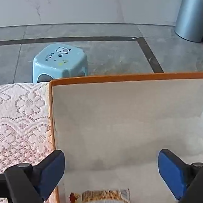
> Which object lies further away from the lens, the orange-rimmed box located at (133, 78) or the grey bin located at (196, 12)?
The grey bin is more distant.
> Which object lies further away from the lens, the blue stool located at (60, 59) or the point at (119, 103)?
The blue stool located at (60, 59) is more distant.
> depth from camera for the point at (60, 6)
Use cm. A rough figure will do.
Somewhere near 149 cm.
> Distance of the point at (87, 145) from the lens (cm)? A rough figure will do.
39 cm, roughly.
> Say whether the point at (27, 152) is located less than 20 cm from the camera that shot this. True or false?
False
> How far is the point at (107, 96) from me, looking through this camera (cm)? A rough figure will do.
I'd estimate 37 cm.
